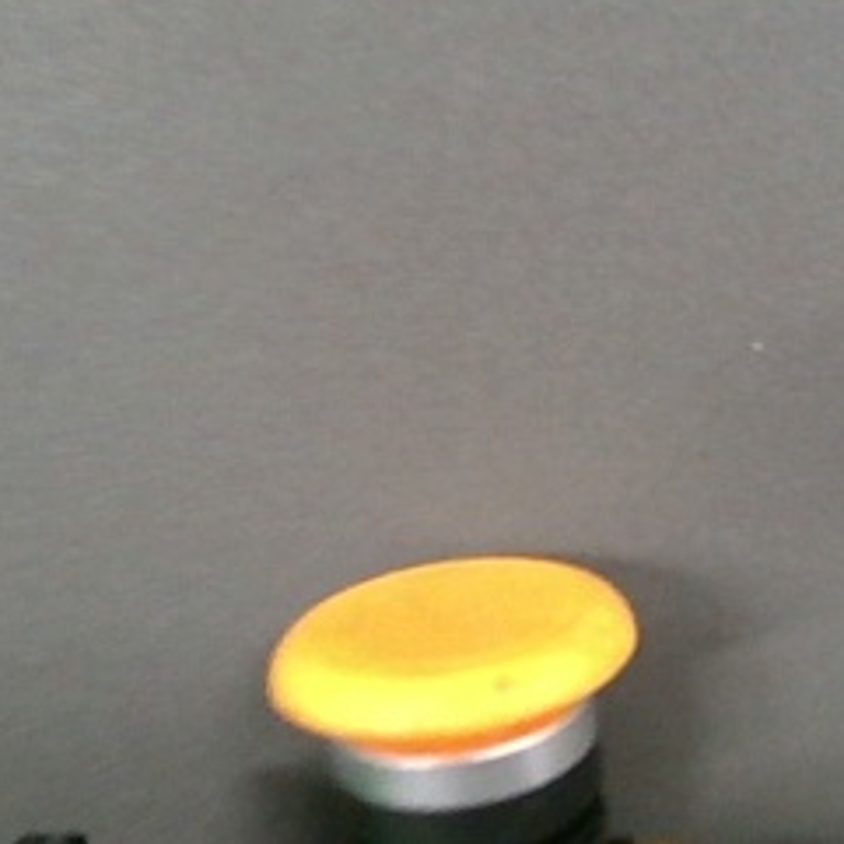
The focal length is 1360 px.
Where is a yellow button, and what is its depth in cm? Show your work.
Location: (439, 660)
Endpoints: (274, 654), (632, 654)
Span in the image = 632 - 274 = 358 px
Actual span ≈ 3.8 cm
Depth = focal length × actual span / span in the image = 1360 × 3.8 / 358 = 14.4 cm
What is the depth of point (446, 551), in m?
0.164
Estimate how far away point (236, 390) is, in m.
0.161
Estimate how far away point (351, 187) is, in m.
0.157
